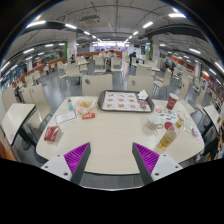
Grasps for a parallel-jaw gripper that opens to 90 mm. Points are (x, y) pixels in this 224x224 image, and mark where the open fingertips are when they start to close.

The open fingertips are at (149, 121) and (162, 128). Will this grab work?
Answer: No

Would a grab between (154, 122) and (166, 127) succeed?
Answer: No

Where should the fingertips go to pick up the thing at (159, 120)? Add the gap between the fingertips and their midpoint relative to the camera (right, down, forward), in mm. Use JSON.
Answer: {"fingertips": [[146, 119], [159, 125]], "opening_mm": 90, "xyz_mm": [242, 67, 476]}

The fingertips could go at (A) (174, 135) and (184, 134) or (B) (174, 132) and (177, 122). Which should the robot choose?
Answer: B

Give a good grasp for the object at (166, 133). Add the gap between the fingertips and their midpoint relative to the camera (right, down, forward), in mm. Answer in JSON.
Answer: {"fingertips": [[174, 120], [180, 134]], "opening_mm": 80, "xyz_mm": [275, 68, 290]}

